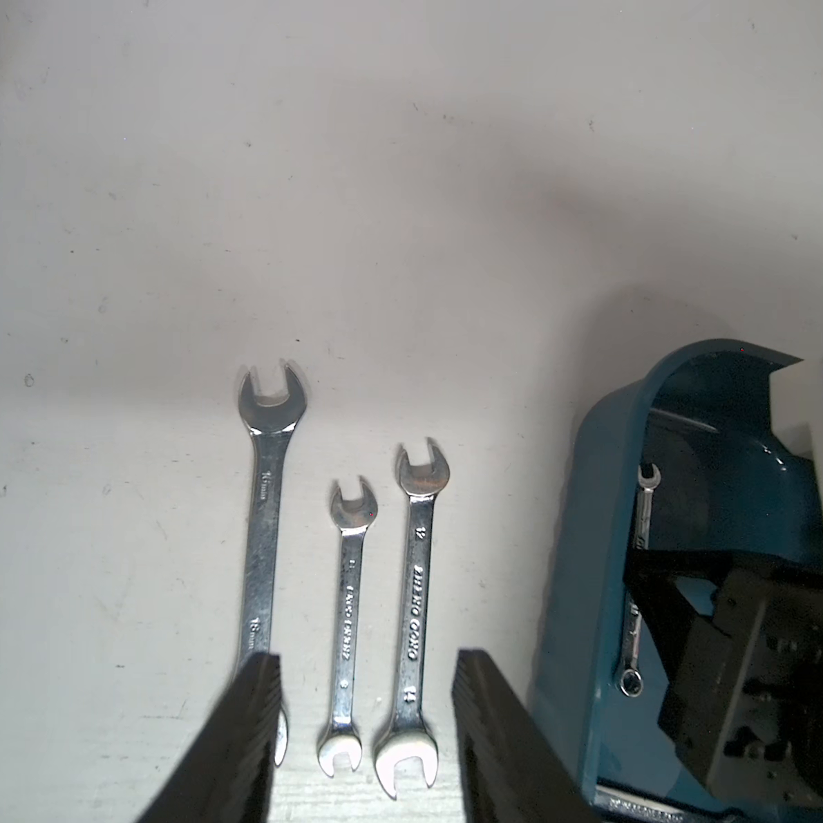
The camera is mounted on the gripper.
Query: Figure out the three-component gripper-frame offset to the long wrench at (629,675). Answer in centimetres. Roughly is fine. Digits only. Count right and up and forward as positive.
Result: (12, -11, 8)
Query: Does the big wrench at (270,421) lie on the left-hand or right-hand side of the gripper?
Result: left
Query: How far in front of the end effector tip, along its axis, is the big wrench at (270,421) (centimetres)? Roughly is fine. Digits only.
Result: 14
